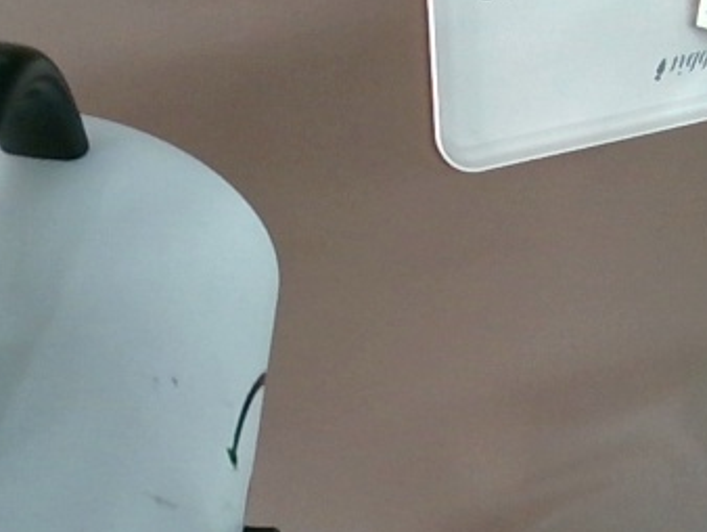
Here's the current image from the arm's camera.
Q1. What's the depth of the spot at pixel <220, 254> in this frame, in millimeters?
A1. About 153 millimeters

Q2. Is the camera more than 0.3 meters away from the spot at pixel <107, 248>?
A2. No

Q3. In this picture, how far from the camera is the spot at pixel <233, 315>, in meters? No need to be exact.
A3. About 0.15 meters

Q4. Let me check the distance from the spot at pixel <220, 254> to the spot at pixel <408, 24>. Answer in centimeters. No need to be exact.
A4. About 45 centimeters

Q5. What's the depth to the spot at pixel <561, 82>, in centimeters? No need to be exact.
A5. About 62 centimeters

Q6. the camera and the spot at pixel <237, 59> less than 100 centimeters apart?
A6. Yes

